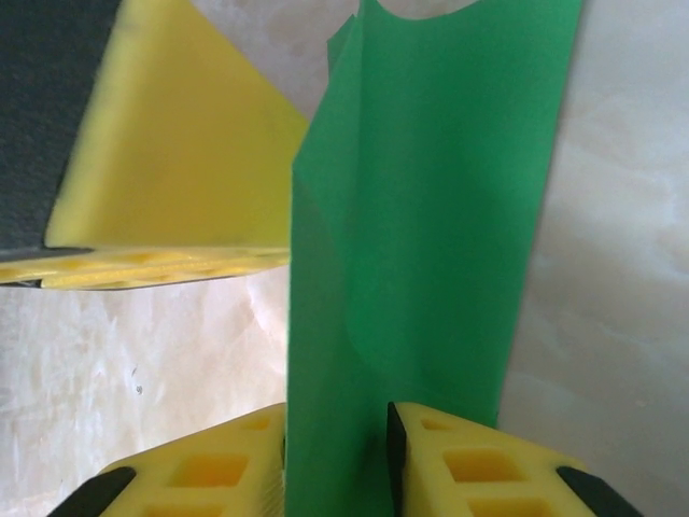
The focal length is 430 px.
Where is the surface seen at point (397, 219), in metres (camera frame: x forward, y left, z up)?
(0.110, -0.014, 0.011)

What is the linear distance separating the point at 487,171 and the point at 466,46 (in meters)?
0.035

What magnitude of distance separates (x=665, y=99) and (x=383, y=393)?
84mm

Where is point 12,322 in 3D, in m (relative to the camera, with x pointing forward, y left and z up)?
(0.310, 0.246, -0.044)

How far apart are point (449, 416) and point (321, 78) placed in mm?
115

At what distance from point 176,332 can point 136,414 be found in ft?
0.137

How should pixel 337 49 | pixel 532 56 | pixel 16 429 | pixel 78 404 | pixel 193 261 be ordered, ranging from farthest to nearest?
pixel 16 429 > pixel 78 404 > pixel 337 49 > pixel 532 56 > pixel 193 261

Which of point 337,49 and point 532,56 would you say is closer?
point 532,56

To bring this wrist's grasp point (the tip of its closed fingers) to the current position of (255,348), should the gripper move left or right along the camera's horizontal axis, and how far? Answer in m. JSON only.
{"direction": "left", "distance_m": 0.030}

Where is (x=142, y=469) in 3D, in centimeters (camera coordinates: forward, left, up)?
(6.4, 3.1, -3.2)

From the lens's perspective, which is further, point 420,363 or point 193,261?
point 420,363

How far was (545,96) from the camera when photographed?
0.308 ft

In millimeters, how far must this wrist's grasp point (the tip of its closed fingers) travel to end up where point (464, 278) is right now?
42

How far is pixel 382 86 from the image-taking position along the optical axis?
0.389 feet

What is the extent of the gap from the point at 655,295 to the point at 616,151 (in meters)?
0.029

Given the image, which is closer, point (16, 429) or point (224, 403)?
point (224, 403)

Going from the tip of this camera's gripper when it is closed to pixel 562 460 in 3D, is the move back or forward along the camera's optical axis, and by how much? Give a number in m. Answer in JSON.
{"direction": "back", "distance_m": 0.028}

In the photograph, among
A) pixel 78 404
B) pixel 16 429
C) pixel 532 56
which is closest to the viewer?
pixel 532 56

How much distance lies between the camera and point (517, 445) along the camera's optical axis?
0.070m

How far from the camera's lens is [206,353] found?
6.08 inches

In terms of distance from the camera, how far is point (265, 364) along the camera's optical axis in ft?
0.440

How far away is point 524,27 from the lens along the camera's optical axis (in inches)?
3.91

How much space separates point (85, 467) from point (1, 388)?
0.511 ft

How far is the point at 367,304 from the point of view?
10.9cm

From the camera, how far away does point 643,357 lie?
0.244 ft

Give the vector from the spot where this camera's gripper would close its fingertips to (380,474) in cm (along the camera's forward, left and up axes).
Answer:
(0.2, -0.7, -1.2)

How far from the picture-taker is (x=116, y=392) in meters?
0.191
